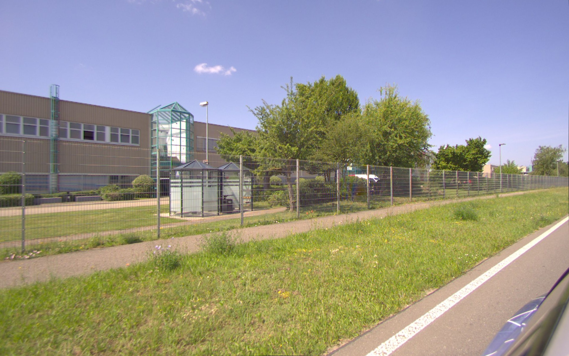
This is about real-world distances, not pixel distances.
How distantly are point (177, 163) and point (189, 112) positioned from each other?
6589mm

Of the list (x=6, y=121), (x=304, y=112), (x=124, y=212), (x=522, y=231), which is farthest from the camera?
(x=6, y=121)

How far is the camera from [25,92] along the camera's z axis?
95.1 feet

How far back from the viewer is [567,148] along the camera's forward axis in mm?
61045

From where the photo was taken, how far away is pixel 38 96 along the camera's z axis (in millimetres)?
29729

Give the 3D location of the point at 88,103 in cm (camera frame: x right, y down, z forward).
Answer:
(-2147, -765, 3284)

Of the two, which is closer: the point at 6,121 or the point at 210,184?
the point at 210,184

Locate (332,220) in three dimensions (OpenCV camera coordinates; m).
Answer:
(1.78, 1.51, 9.99)

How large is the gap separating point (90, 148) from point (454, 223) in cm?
3605

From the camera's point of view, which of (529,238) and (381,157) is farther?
(381,157)

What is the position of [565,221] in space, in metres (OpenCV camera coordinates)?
(9.77, 1.55, 10.09)

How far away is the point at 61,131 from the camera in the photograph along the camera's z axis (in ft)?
102

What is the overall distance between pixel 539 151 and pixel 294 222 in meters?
76.7

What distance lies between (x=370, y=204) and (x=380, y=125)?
581 cm

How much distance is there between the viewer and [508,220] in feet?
32.4

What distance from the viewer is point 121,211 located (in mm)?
15513

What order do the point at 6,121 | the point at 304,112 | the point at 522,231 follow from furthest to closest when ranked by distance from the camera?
the point at 6,121 > the point at 304,112 > the point at 522,231

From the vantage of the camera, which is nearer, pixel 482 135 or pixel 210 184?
pixel 210 184

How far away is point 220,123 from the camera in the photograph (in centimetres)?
4561

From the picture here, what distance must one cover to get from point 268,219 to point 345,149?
725cm

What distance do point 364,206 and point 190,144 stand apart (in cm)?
3251

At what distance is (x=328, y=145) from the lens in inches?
692

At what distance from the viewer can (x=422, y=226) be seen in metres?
8.56
